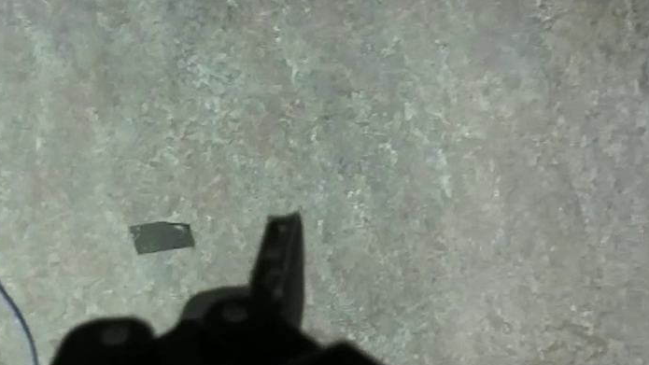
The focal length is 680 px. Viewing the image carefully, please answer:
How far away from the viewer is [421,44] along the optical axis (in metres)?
0.903

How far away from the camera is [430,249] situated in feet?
3.326

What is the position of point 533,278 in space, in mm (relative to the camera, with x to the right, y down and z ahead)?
(308, 141, 1003)

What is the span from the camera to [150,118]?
1.014 meters

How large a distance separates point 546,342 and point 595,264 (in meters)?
0.148

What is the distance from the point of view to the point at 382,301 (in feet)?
3.482

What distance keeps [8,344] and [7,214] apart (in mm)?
255

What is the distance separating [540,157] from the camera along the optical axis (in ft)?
3.058

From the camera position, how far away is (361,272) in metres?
1.048

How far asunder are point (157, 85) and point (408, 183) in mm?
389

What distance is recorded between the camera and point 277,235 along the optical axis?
147mm

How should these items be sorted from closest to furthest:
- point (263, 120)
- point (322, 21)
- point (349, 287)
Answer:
point (322, 21), point (263, 120), point (349, 287)

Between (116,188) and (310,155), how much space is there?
1.028 feet

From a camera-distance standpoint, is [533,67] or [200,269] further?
[200,269]

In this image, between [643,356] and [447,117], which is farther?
[643,356]

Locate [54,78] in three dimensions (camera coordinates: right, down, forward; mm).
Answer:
(-396, -153, 1018)

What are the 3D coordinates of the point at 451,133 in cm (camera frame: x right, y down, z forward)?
(17.6, -6.9, 94.2)

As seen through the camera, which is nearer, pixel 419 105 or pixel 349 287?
pixel 419 105

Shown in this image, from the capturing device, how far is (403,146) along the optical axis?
37.84 inches

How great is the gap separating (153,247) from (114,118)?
21.5cm

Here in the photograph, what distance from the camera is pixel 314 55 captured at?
3.070 feet

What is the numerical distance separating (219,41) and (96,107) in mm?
221

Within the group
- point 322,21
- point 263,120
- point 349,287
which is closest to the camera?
point 322,21
